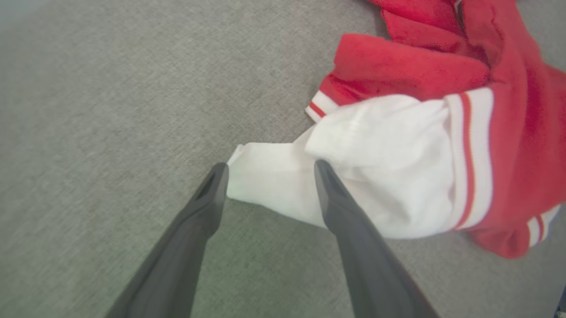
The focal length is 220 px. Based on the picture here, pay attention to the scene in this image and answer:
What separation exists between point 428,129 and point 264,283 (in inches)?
4.27

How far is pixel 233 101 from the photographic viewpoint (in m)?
0.142

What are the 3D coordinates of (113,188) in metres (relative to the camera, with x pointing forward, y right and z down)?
(0.123, -0.097, 0.021)

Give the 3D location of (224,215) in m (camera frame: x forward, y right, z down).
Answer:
(0.122, -0.032, 0.036)

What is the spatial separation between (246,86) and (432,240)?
154mm

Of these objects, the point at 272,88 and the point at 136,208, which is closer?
the point at 136,208

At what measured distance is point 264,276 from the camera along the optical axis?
4.56 inches

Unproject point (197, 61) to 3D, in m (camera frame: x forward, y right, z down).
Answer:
(0.150, -0.058, -0.063)

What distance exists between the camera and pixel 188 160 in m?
0.130

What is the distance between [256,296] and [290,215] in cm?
4.7

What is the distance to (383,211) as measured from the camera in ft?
0.300

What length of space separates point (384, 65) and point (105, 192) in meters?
0.161

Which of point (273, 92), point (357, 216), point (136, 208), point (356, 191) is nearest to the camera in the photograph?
point (357, 216)

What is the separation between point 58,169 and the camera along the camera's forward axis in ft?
0.408

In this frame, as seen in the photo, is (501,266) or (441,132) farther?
(501,266)

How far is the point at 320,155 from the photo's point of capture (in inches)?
3.95

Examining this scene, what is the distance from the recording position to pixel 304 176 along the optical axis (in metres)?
0.110

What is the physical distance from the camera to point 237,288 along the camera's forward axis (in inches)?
4.46

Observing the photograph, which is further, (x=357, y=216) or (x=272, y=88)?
(x=272, y=88)

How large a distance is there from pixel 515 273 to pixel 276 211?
6.75 inches

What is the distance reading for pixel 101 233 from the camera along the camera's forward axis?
11.6 cm

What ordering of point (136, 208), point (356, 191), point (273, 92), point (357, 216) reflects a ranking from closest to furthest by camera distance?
point (357, 216), point (356, 191), point (136, 208), point (273, 92)

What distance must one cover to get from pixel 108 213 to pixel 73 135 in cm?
5.7
